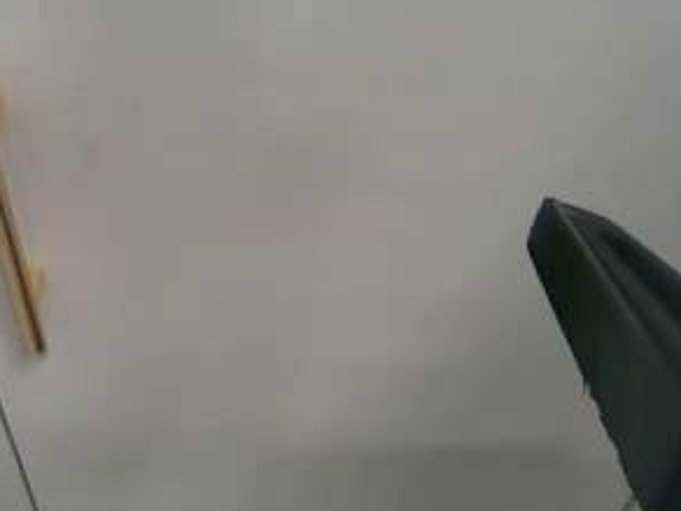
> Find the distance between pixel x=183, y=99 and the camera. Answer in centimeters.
About 28.4 cm.
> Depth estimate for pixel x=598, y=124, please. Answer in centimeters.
About 32.8 cm.
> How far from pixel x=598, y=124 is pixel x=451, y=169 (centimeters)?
About 5.9 cm.
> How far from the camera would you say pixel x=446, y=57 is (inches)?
About 11.5 in.
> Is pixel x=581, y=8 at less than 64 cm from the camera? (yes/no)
Yes.
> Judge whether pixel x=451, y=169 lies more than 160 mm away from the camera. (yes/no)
Yes.
